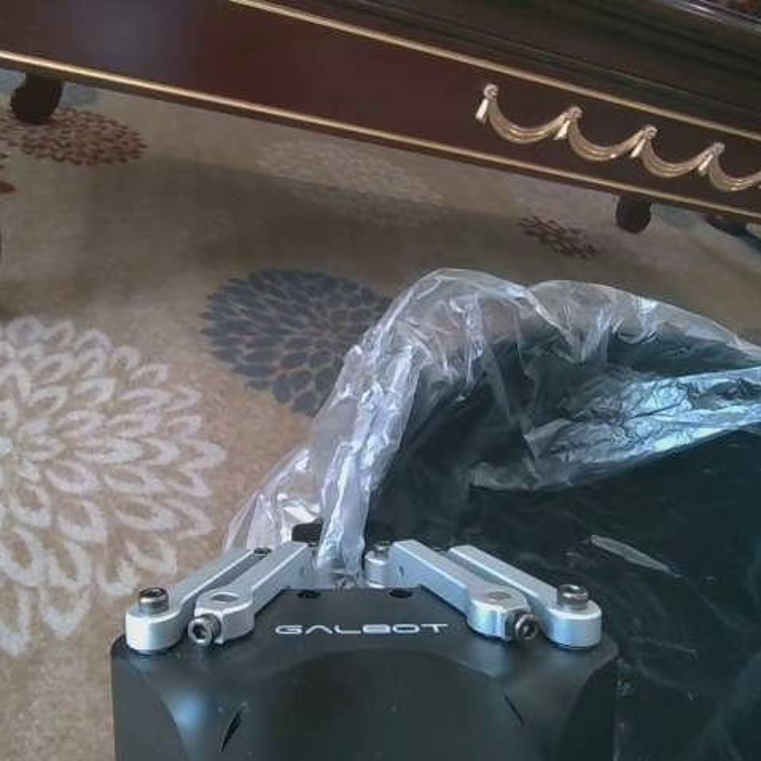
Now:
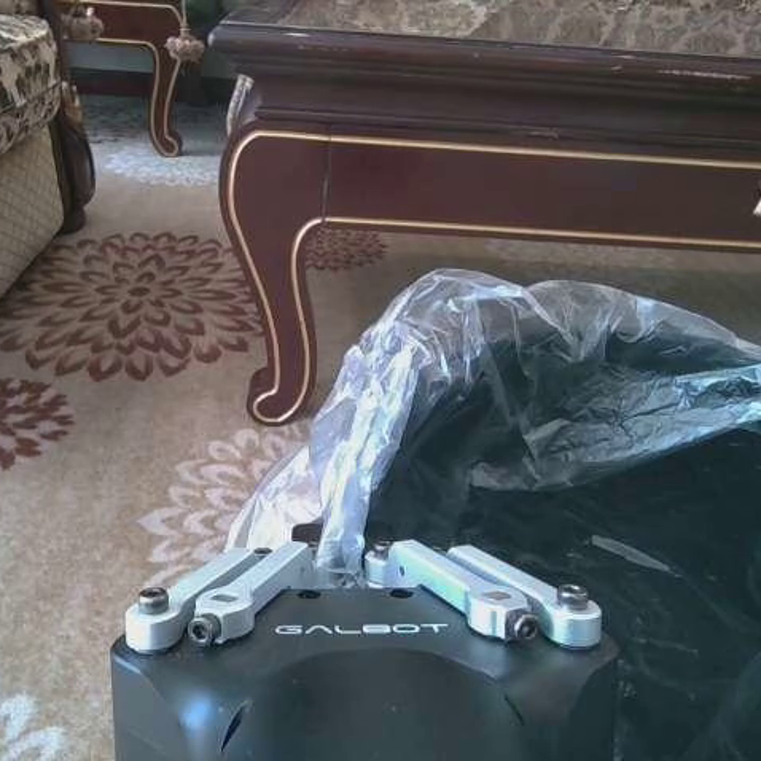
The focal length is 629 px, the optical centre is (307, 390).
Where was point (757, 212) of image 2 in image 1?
[479, 117]
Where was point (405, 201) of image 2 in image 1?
[84, 40]
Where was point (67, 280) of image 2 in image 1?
out of view
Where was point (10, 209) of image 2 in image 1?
out of view
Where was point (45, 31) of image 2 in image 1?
out of view
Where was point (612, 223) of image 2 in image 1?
[334, 108]
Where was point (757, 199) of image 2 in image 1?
[478, 102]
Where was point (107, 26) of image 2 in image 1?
out of view
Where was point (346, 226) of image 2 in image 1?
[9, 65]
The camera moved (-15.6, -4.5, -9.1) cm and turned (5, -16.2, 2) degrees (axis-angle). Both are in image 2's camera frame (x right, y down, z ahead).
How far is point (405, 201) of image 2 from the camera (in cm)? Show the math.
Match in image 1: (84, 40)
Lens distortion: small
With the camera's turn undone = (84, 40) rotated by (-5, 16.2, -2) degrees = (266, 130)
Disparity in x = 266 − 405 = -139 px
Pixels from centre = 266 − 307 = -41 px
Depth = (focal length × move right − pixels from centre × move ahead) / disparity = (629 × (-15.6) − (-41) × (-9.1)) / (-139) = (-9812.4 − 373.1) / (-139) = -10185.5 / (-139) = 73.3 cm
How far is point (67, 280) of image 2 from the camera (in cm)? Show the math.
Match in image 1: out of view, so can't triangulate
Estimated depth ≈ 123.6 cm
